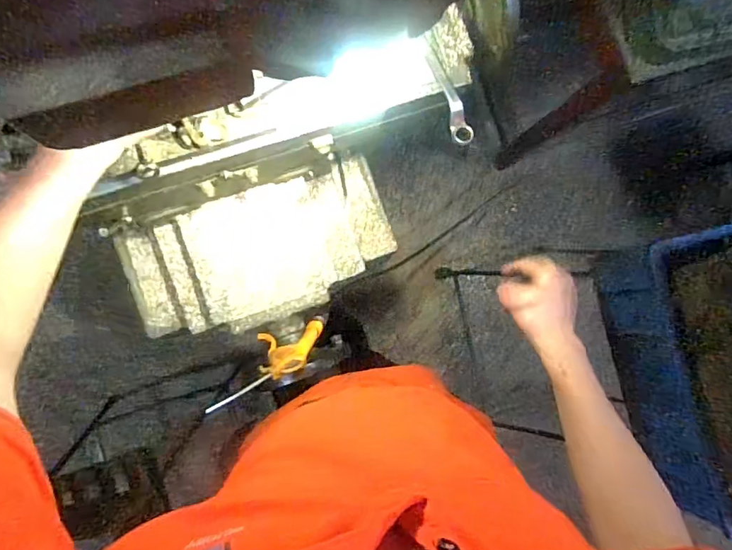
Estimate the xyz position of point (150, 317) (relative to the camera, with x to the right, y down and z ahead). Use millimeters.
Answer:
(-333, 65, 745)

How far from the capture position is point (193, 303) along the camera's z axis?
2.370 ft

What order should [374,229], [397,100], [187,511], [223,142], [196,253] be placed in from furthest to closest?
[374,229] → [196,253] → [397,100] → [223,142] → [187,511]

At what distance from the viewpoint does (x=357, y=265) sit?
76.1 cm

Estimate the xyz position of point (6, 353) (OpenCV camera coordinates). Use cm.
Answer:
(-25.8, 5.6, 34.7)

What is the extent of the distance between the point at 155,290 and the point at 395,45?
0.504m

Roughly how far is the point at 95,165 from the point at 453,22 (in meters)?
0.434

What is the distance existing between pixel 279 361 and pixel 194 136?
0.307 meters

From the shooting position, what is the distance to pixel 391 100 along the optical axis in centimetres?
58.0

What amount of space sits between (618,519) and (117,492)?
26.56 inches

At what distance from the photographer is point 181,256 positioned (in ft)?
2.383

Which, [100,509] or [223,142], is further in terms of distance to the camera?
[100,509]

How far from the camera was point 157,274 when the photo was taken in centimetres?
75.4

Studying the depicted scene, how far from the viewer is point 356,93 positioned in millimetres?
576

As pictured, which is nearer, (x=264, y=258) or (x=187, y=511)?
(x=187, y=511)

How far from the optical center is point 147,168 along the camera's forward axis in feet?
1.671

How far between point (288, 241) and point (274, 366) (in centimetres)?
19.1

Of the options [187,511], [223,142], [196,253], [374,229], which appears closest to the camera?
[187,511]

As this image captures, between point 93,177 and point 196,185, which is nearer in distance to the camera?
point 93,177

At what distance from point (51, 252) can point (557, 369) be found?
0.484 metres

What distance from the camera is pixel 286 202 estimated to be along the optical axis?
0.727 meters

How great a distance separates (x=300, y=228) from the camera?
0.734 meters

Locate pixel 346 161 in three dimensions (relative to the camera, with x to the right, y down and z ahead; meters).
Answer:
(-0.032, -0.189, 0.797)
